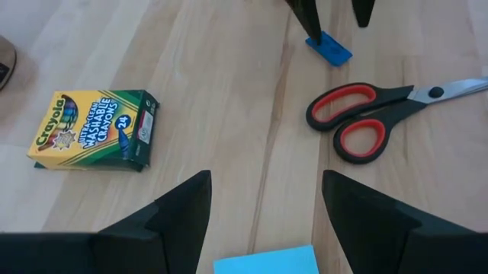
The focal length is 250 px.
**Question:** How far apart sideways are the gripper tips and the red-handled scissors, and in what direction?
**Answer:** 135 millimetres to the right.

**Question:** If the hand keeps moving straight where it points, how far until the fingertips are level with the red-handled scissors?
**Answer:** 124 millimetres.

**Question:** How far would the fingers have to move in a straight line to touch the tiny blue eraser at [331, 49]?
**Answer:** 195 millimetres.

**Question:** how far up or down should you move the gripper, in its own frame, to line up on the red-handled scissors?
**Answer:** 14 millimetres up.

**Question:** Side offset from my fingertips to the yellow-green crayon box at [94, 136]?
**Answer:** 147 millimetres to the left.

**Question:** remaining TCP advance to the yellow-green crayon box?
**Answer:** 112 millimetres.

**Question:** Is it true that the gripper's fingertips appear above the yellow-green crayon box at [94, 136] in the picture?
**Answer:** No.

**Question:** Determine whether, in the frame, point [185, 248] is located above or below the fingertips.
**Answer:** Below.

